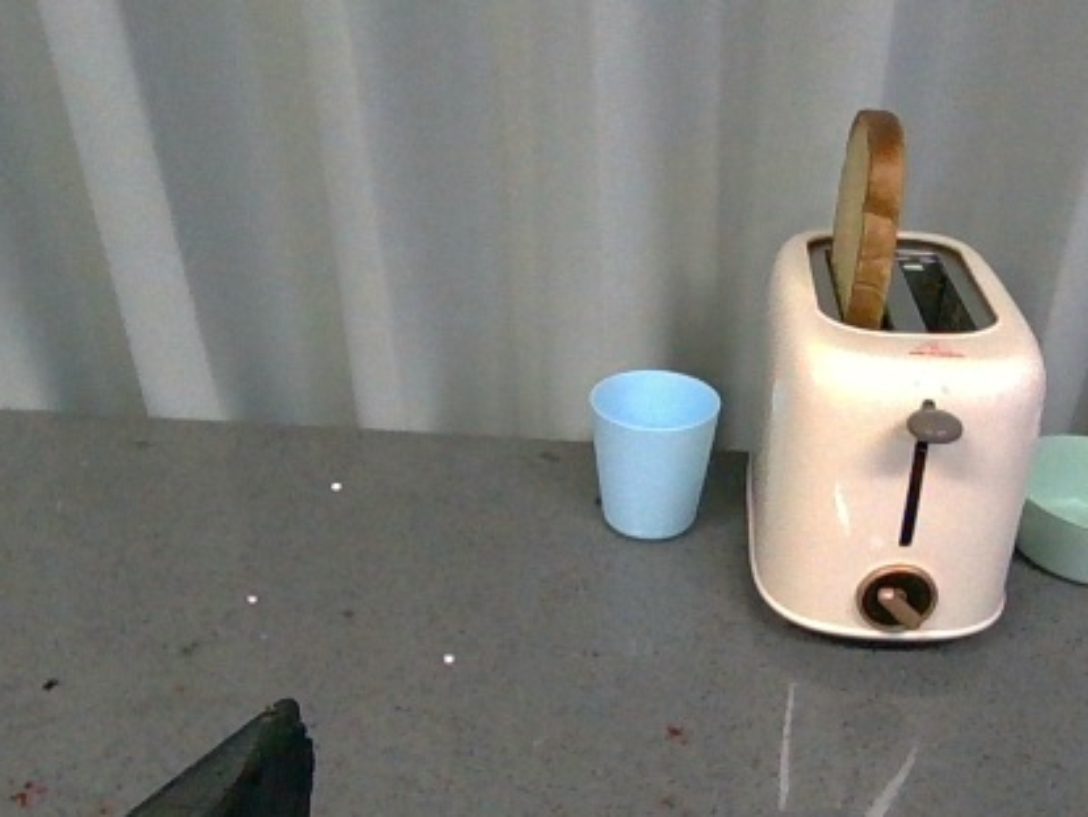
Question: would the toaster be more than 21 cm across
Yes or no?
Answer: no

